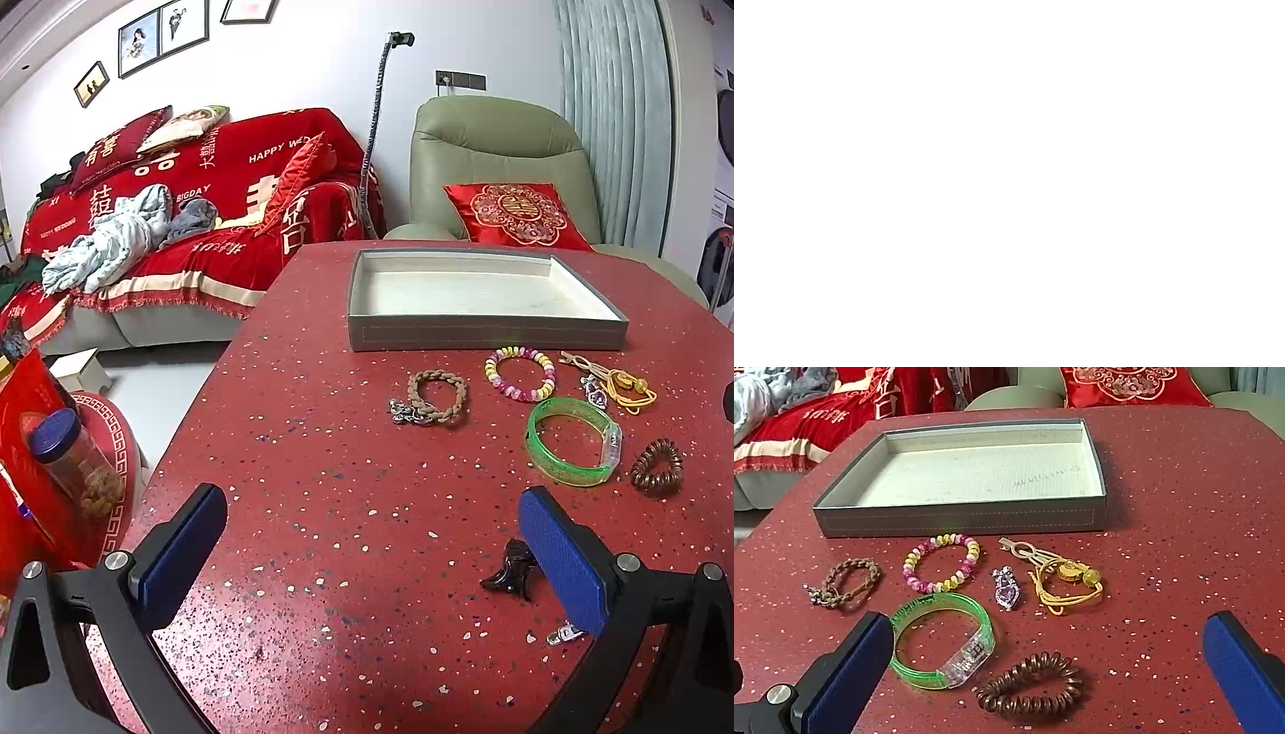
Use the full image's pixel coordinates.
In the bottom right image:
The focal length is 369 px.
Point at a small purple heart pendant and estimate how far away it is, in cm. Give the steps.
Pixel: (1007, 590)
Opposite edges: (1003, 566), (1010, 611)
Size in the image = √((1010 − 1003)² + (611 − 566)²) = 46 px
True size ≈ 3.4 cm
Depth = focal length × true size ÷ size in the image = 369 × 3.4 ÷ 46 = 27.3 cm
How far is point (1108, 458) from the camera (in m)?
0.465
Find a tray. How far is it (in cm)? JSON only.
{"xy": [962, 515], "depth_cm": 32.0}
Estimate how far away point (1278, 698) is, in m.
0.061
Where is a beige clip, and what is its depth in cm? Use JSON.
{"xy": [1021, 549], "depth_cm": 30.8}
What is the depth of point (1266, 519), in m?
0.334
